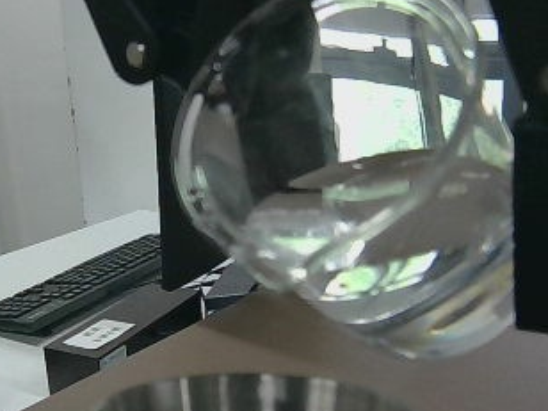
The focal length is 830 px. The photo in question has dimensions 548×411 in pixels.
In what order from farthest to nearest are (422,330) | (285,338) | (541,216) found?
(285,338)
(422,330)
(541,216)

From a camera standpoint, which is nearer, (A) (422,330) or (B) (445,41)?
(B) (445,41)

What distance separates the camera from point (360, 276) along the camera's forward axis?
0.502 ft

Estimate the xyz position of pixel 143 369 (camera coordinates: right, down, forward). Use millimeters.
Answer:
(-127, 159, 789)

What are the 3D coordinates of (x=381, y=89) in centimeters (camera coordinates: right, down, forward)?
(1.8, -1.9, 14.3)

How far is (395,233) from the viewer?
0.15 m

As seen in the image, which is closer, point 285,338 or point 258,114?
point 258,114

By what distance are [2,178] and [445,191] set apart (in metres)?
2.51

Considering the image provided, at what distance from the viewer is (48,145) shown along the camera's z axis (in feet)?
7.78

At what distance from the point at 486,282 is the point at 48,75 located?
2.28m

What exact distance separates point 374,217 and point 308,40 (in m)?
0.03

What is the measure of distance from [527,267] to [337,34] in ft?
0.17

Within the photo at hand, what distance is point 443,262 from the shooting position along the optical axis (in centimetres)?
15.1

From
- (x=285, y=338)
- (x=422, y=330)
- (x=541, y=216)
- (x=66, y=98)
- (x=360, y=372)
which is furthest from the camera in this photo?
(x=66, y=98)

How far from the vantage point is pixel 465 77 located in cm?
14.1

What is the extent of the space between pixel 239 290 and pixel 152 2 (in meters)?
0.96

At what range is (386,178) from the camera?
0.469ft

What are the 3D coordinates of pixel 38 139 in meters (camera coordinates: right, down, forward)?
(-0.688, -0.195, 2.385)

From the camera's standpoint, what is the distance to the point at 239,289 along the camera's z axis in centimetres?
112.3

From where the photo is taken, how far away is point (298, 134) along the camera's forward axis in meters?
0.15

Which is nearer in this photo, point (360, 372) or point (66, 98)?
point (360, 372)

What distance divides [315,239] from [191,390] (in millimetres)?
35

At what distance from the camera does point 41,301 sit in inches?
46.69
